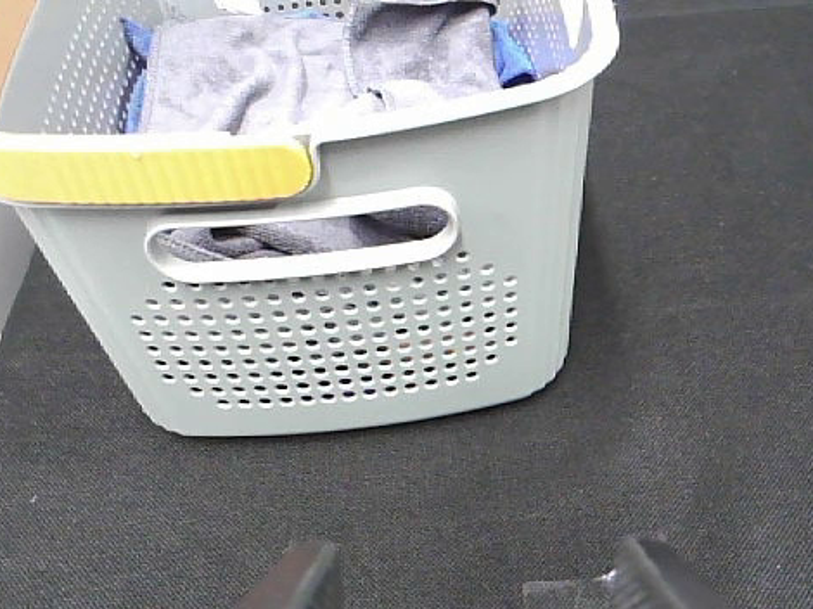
Locate the grey perforated laundry basket with one point.
(357, 319)
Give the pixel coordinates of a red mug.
not found
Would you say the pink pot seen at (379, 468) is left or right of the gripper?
not in this picture
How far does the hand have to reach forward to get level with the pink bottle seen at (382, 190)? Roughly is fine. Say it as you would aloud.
no pink bottle visible
